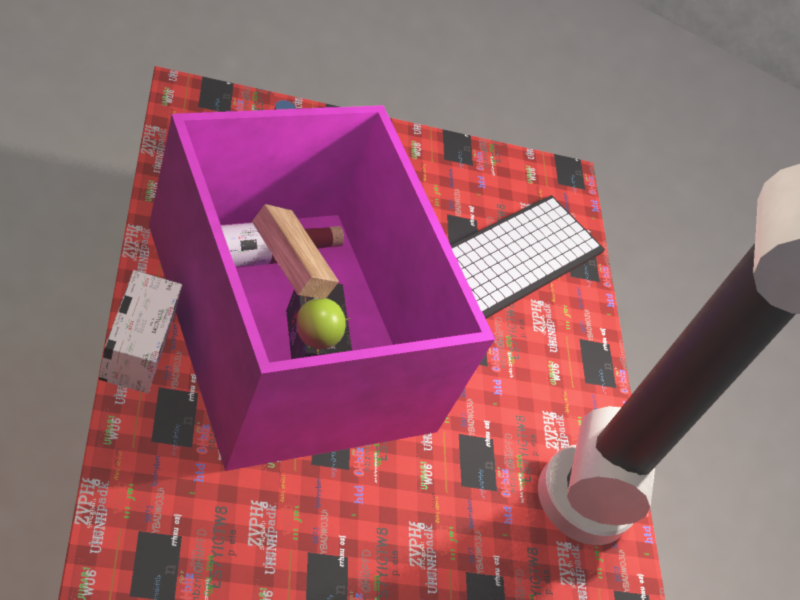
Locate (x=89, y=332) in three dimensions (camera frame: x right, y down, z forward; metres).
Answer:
(-0.665, 0.070, 2.486)

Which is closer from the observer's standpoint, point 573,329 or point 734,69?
point 573,329

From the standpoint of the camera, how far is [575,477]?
146.6 centimetres

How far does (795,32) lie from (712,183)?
2.343 ft

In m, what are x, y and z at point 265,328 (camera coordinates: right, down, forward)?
(-0.184, 0.039, 1.588)

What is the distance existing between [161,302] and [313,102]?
55.9 centimetres

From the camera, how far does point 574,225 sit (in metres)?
1.882

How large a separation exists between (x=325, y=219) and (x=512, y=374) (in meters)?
0.364

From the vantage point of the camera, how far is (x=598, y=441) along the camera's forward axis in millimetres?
1471

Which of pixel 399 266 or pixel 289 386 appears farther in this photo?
pixel 399 266

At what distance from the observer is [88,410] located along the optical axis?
2372 millimetres

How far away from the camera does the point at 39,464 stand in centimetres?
226.8

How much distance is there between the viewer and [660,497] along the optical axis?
2676 millimetres

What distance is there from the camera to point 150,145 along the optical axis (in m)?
1.734

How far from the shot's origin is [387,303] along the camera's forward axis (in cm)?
163.8

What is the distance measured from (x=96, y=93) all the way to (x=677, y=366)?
2029mm

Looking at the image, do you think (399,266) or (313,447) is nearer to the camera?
(313,447)
